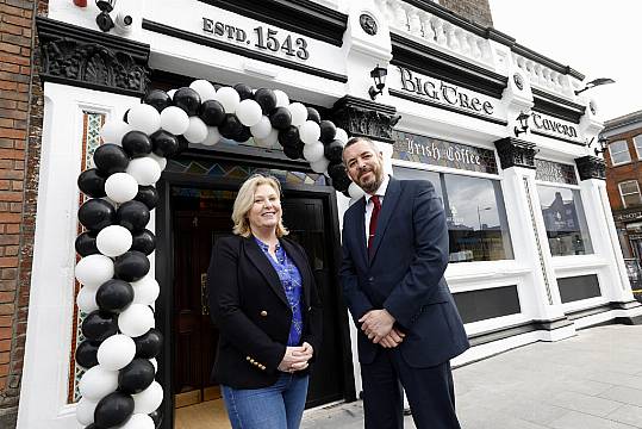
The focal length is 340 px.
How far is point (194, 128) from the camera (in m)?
2.693
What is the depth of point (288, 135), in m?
3.129
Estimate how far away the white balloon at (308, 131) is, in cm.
317.0
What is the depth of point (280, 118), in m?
3.014
